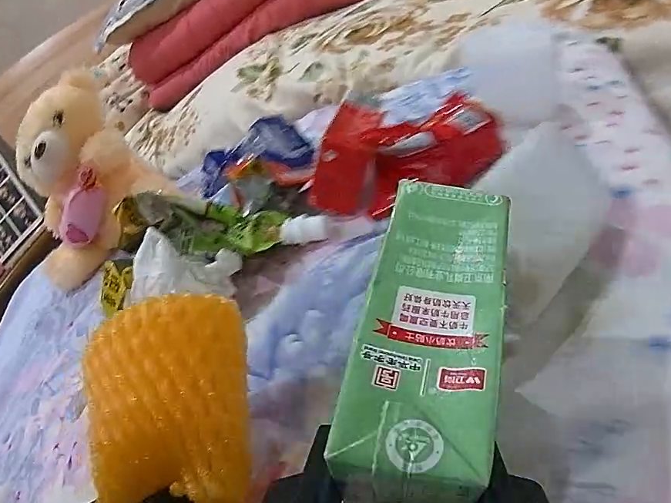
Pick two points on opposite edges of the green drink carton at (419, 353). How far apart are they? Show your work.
Physical size ≈ 3.3 cm
Opposite edges: (353, 342), (500, 367)
Size in the image = √((500 − 353)² + (367 − 342)²) = 149 px
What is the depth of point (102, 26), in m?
0.748
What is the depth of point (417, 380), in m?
0.098
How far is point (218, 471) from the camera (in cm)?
13.5
